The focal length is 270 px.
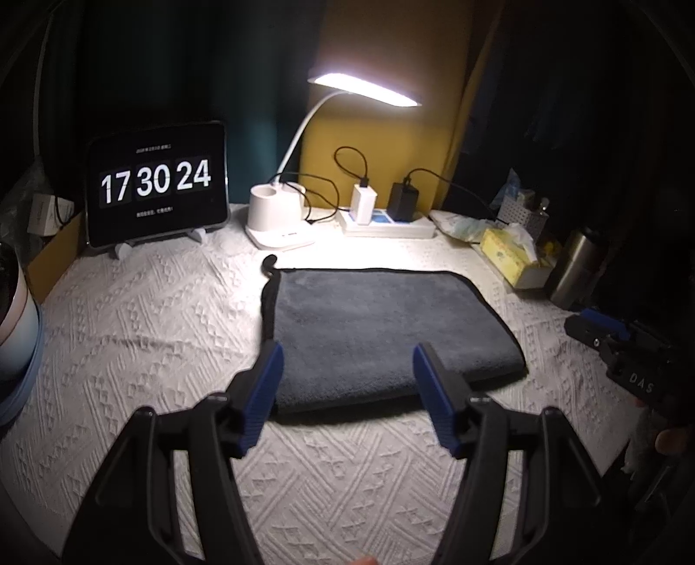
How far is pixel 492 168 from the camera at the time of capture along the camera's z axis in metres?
1.845

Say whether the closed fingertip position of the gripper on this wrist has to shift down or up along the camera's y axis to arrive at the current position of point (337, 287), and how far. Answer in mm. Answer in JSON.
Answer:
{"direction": "up", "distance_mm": 27}

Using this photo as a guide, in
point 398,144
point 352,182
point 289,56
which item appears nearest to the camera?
point 289,56

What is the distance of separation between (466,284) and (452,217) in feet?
0.614

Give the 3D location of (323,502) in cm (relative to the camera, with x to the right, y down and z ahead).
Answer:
(-1.7, 16.4, 14.7)

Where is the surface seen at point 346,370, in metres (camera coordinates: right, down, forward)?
(0.000, 0.080, 0.228)

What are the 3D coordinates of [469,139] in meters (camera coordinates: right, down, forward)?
(1.153, -1.322, 2.047)

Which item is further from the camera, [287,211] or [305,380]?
[287,211]

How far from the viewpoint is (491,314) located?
13.10 inches

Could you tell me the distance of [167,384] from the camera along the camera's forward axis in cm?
18.8

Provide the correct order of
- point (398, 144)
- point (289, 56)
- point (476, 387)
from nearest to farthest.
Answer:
point (476, 387) < point (289, 56) < point (398, 144)

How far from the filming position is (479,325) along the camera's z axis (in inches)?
12.43

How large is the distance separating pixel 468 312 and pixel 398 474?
0.769ft

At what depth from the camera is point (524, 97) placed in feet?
4.312

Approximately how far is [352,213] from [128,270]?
14.93 inches

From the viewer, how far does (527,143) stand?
1433 millimetres

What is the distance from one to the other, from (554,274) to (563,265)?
3.3cm

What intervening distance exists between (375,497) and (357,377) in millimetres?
106

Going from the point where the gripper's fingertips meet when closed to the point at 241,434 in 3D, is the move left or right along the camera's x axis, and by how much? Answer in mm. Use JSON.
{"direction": "left", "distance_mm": 31}

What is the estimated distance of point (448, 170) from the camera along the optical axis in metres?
0.491

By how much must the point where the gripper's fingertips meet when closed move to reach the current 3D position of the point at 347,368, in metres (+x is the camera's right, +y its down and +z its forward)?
(0.002, 0.045, 0.101)

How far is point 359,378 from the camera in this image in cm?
21.9

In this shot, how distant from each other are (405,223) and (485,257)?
178 mm

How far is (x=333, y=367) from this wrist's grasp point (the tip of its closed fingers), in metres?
0.111

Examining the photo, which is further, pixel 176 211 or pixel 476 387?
pixel 176 211

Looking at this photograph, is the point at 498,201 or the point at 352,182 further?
the point at 498,201

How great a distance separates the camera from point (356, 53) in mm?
311
